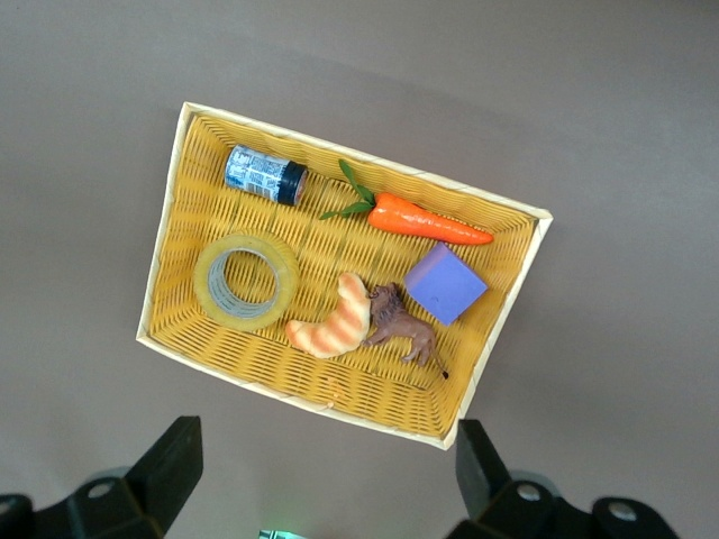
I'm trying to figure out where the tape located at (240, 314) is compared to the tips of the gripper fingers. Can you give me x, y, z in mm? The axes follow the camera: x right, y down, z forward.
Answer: (-130, -9, 339)
